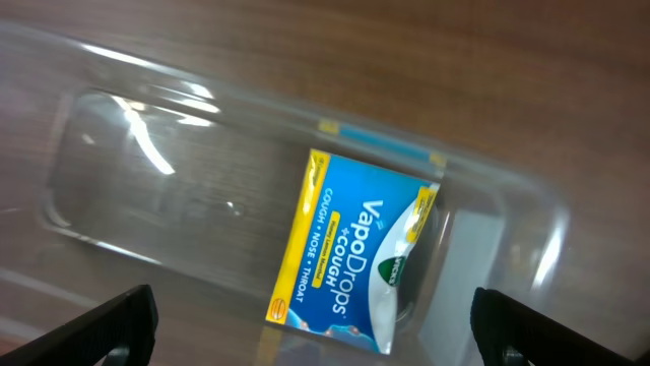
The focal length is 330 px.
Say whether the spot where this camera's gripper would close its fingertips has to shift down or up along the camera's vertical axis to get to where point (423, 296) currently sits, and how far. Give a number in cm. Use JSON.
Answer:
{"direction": "down", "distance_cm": 4.6}

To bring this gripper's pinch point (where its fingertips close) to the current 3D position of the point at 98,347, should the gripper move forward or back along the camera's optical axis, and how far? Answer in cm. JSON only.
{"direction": "back", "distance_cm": 2.5}

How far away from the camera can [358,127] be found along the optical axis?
23.3cm

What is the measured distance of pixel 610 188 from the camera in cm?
22.6

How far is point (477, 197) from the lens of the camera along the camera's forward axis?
23.0cm

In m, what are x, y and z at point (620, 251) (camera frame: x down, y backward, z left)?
(0.048, -0.226, -0.206)

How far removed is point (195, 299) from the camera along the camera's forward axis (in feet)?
0.780

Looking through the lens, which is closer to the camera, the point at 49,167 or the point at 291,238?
the point at 291,238

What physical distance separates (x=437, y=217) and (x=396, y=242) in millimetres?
55

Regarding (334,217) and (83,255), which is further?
(83,255)

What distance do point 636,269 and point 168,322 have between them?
332 mm

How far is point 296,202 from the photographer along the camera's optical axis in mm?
234

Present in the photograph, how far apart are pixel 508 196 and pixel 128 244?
0.900 feet

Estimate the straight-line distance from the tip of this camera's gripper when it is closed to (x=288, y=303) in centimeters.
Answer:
11.1

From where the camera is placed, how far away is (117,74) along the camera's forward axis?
23.9 centimetres

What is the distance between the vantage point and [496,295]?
8.5cm

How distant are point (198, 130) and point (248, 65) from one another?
2.32 inches

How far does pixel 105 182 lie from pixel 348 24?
0.211 metres

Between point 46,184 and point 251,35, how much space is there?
0.617ft

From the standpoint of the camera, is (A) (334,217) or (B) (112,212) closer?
(A) (334,217)

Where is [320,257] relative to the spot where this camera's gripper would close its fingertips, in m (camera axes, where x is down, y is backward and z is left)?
(0.010, -0.099, 0.001)

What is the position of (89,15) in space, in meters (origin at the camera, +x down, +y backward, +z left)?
(-0.122, -0.241, 0.171)

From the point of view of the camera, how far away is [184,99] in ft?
0.779

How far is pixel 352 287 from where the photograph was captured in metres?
0.194

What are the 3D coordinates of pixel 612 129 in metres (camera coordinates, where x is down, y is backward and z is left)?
(-0.036, -0.226, -0.201)
